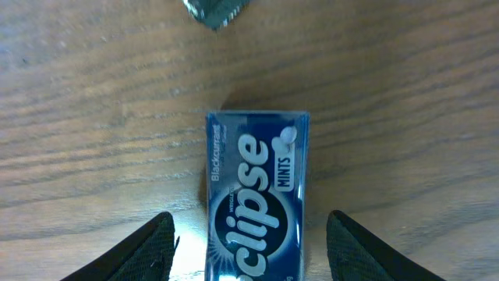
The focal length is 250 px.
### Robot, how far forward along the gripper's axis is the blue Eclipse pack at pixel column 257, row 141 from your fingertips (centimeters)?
That'd be 0.9 cm.

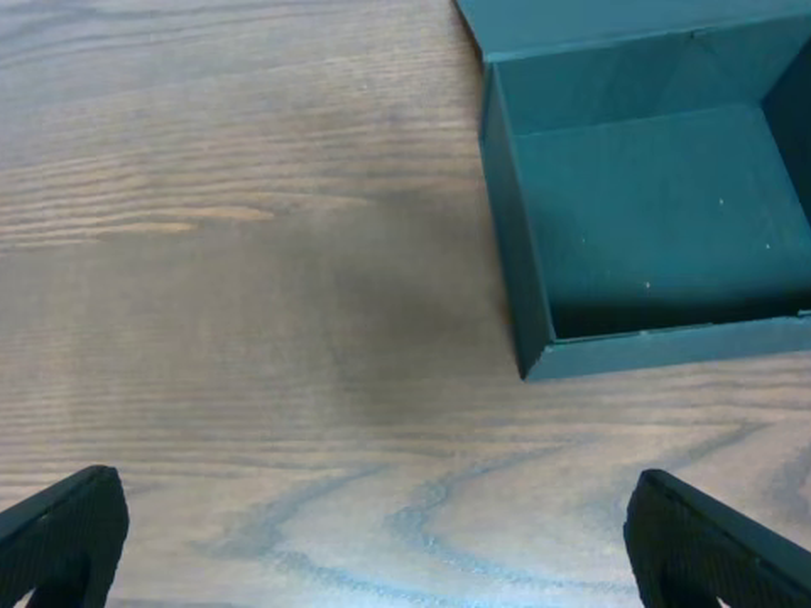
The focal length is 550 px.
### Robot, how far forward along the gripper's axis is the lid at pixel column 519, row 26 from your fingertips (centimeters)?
That'd be 40.2 cm.

